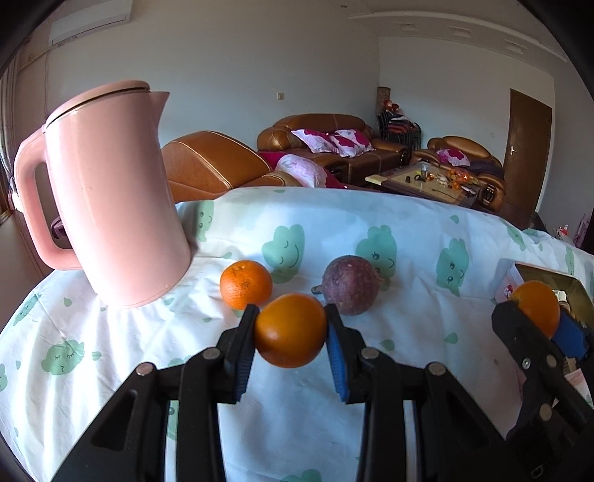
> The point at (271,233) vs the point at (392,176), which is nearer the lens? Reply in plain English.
For the point at (271,233) versus the point at (392,176), closer to the camera is the point at (271,233).
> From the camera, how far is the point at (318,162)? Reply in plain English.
The camera sees the point at (318,162) at a depth of 1.83 m.
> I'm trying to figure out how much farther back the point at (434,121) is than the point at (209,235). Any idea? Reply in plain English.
From the viewpoint, the point at (434,121) is farther than the point at (209,235) by approximately 2.67 m.
